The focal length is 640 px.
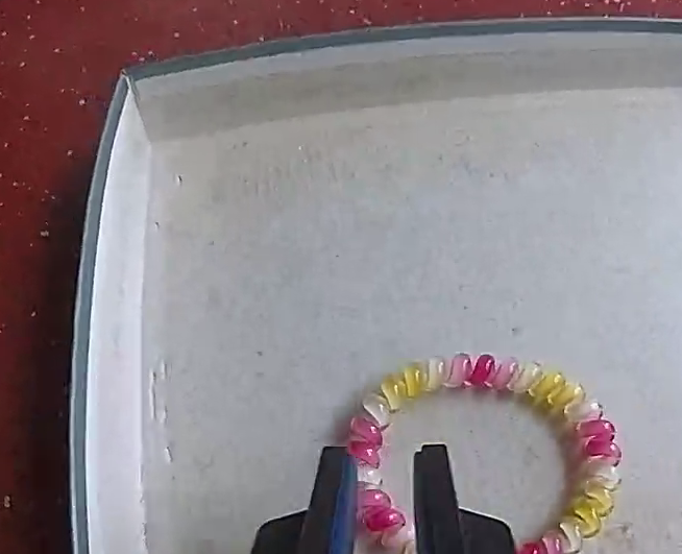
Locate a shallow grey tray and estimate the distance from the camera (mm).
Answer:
[114,319], 176 mm

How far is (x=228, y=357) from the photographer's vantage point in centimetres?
18.7

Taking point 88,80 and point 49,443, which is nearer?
point 49,443

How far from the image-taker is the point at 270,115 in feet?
0.790

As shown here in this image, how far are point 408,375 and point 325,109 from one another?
118 millimetres

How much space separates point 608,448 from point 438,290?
70 millimetres

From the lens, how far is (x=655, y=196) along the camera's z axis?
8.37 inches

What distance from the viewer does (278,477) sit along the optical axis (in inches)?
6.50

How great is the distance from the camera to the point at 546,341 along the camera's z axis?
0.599 feet

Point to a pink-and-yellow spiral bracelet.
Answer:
(490, 376)

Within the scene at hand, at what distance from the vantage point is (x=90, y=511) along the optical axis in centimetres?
13.1

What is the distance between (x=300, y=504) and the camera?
0.527 ft

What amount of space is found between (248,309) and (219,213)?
42 mm

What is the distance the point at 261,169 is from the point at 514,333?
107 millimetres

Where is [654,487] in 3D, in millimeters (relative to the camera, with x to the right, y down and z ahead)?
(85, 57, 154)

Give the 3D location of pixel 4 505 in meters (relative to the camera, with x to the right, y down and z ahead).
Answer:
(-0.103, 0.068, 0.167)

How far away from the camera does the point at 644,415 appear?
0.166m

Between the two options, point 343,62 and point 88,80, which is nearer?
point 343,62

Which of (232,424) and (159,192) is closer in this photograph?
(232,424)
